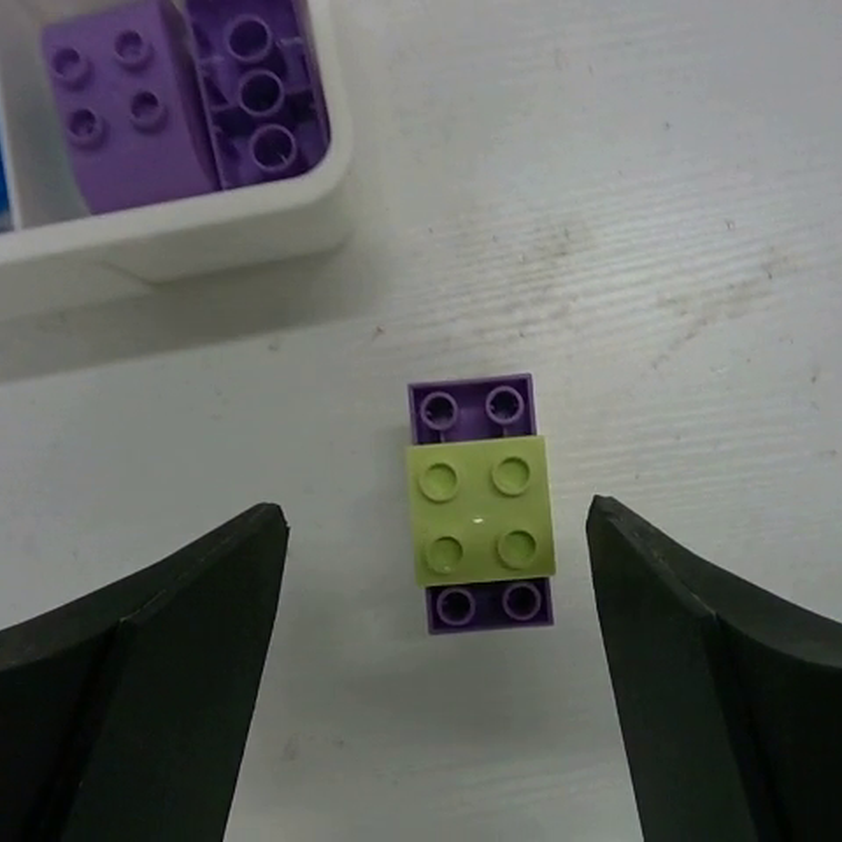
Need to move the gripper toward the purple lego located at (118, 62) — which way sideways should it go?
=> Left.
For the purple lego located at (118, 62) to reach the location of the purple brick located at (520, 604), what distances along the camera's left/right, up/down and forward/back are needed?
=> 99mm to the right, then 134mm down, then 1mm forward.
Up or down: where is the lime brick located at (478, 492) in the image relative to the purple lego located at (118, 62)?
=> Down.
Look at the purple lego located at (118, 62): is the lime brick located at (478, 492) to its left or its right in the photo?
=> Right.
